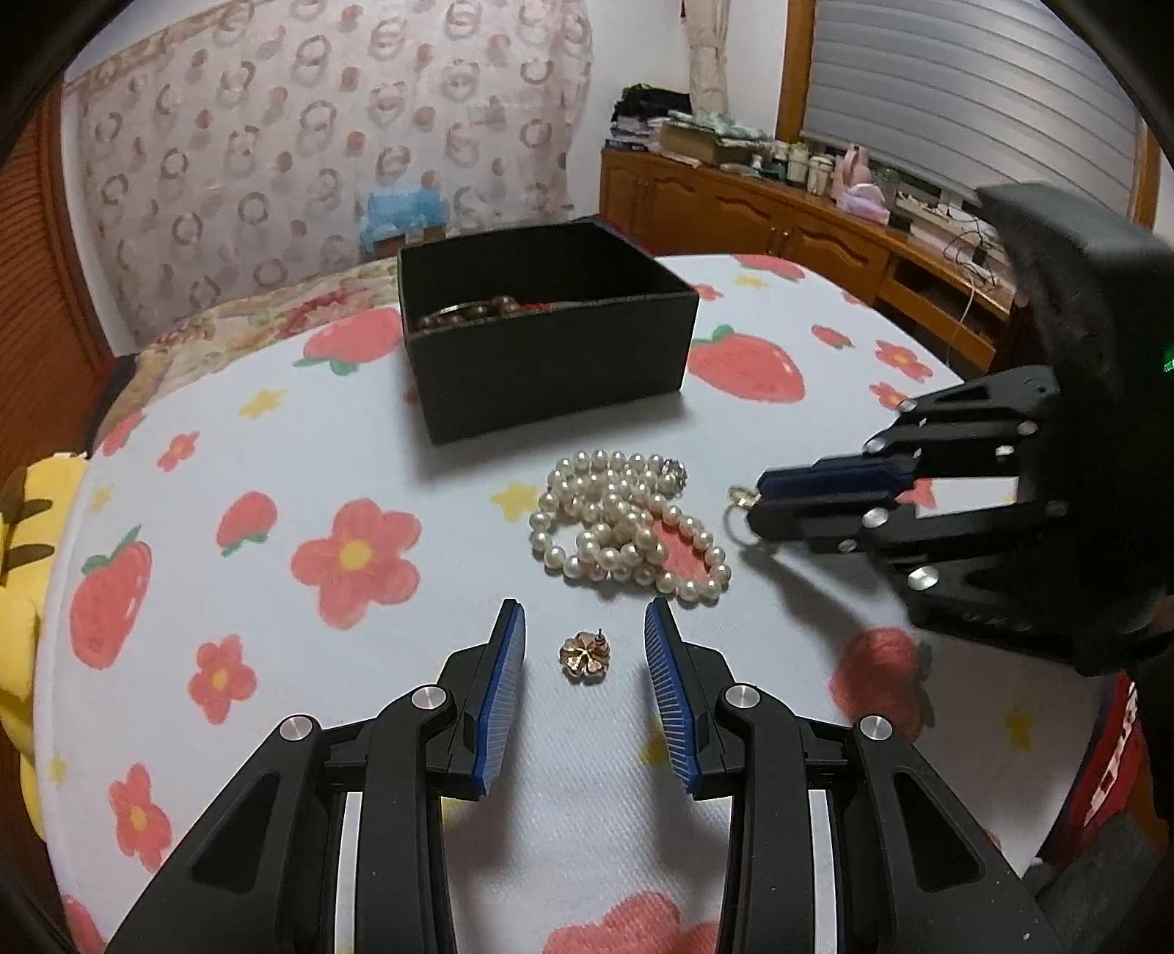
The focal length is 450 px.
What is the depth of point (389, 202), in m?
1.494
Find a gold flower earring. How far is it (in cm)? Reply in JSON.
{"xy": [585, 655], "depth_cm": 13.3}
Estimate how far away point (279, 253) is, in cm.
138.0
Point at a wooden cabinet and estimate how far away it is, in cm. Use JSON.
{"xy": [808, 221], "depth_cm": 107.9}
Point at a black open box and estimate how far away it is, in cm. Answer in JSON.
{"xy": [544, 331], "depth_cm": 17.0}
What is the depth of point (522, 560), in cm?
15.8
